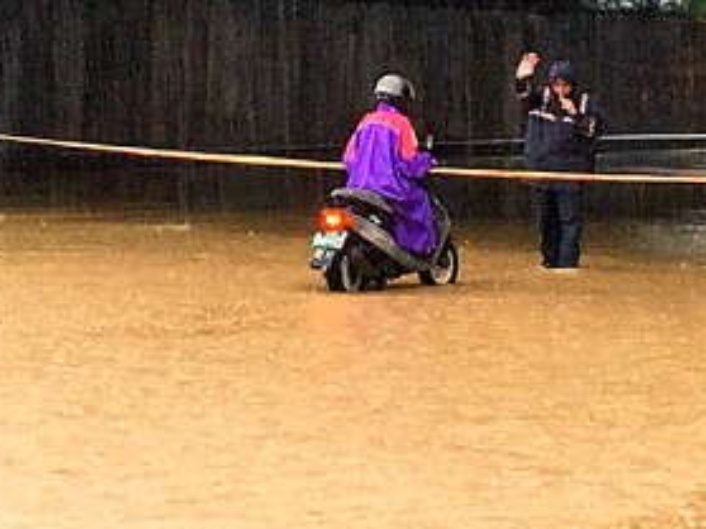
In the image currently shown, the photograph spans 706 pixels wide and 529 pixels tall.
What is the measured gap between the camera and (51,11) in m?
37.2

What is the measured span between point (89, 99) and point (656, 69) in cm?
1976

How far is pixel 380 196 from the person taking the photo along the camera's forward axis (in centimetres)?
1648

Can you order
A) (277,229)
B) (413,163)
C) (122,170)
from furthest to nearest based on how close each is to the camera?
(122,170), (277,229), (413,163)

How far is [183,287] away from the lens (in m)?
17.3

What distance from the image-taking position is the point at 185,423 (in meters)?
10.5

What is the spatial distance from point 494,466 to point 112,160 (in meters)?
28.8

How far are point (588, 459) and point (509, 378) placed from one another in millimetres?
2569

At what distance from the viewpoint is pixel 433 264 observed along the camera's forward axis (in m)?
17.2

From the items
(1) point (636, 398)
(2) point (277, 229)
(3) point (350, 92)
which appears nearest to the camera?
(1) point (636, 398)

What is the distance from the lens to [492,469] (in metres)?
9.45

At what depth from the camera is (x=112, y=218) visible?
981 inches

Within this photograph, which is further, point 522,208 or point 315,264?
point 522,208

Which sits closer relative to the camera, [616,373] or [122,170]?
[616,373]

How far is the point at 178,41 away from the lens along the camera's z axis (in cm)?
3970

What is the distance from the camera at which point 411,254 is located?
55.2 feet

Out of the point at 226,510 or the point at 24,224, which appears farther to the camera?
the point at 24,224

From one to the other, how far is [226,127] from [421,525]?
3258 centimetres

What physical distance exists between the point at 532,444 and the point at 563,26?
131 ft

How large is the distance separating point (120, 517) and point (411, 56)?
37.0m

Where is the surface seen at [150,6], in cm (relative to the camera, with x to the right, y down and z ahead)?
(-333, -424, 3896)

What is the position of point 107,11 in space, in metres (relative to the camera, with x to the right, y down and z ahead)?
(-3.96, -4.08, 38.24)

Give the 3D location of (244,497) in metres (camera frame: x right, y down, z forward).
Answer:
(-0.40, 0.85, 8.76)
